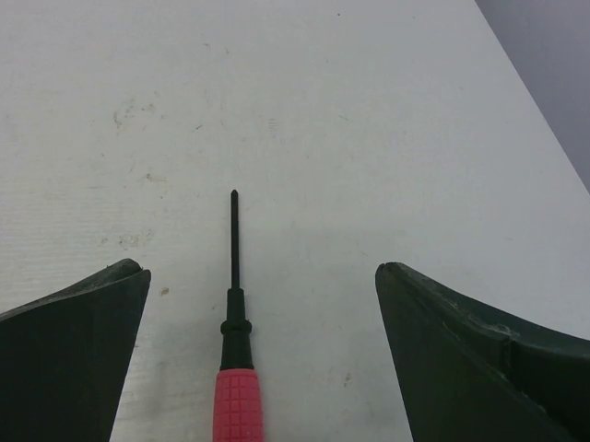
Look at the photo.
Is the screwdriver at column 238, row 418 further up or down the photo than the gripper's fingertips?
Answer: down
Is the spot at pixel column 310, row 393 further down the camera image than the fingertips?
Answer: yes
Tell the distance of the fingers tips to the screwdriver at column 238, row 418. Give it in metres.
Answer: 0.070
